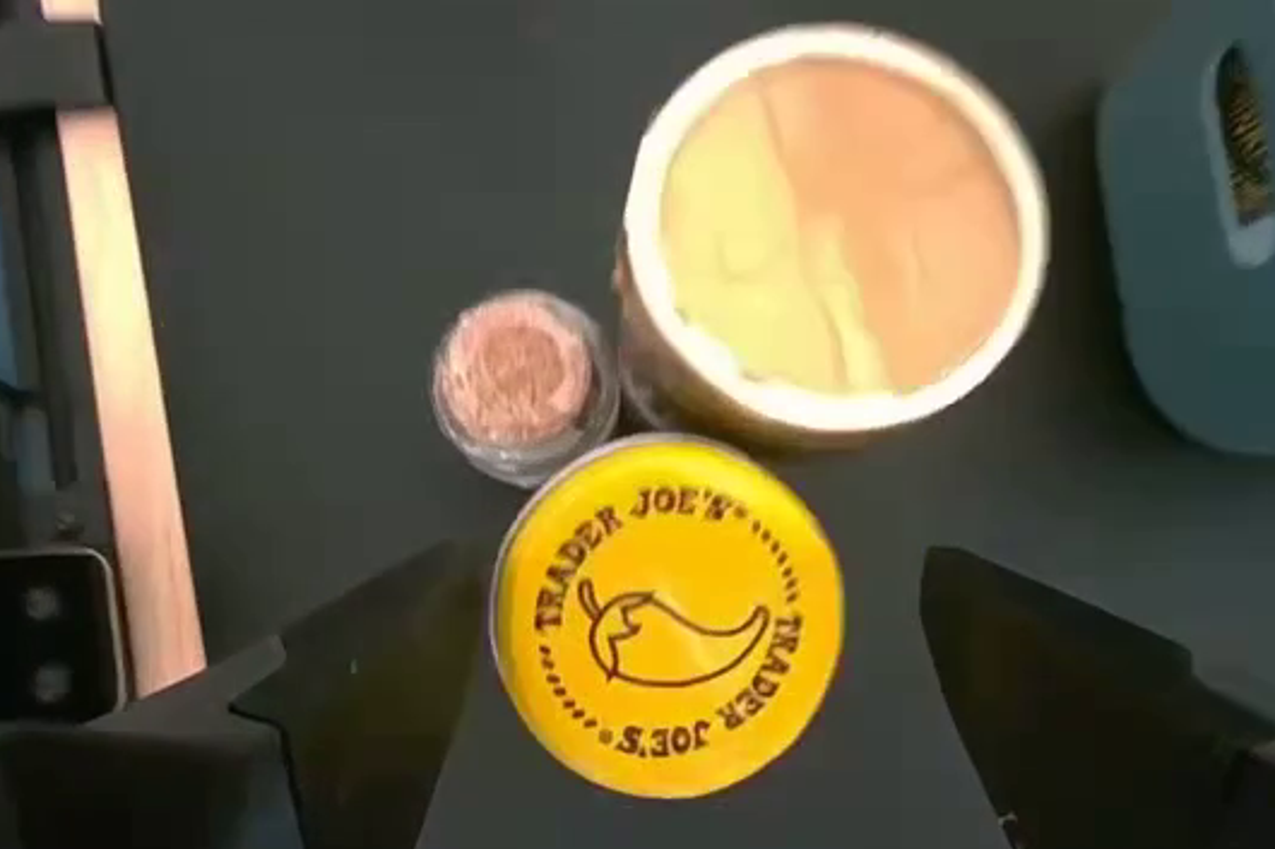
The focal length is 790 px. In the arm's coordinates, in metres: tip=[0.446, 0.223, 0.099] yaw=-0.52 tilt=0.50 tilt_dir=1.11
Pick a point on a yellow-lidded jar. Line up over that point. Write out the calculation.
Yellow-lidded jar: pixel (669, 609)
Going straight down, the gripper lands at: (713, 568)
Gap right in the image ≈ -0.006 m
Gap up in the image ≈ -0.006 m
Image right, in the arm's axes = (cos(yaw), sin(yaw)) = (cos(-0.52), sin(-0.52)) = (0.868, -0.497)
Image up, in the arm's axes = (-sin(yaw), cos(yaw)) = (0.497, 0.868)
Move = gap right × image right + gap up × image up = -0.006 × (0.868, -0.497) + (-0.006) × (0.497, 0.868) = (-0.008, -0.002) m
Target = tip + move = (0.446, 0.223) + (-0.008, -0.002) = (0.438, 0.221) m
Length of the move = √((-0.008)² + (-0.002)²) = 0.008 m
Lined up before moving (within 0.02 m)? 0.008 < 0.02, so yes
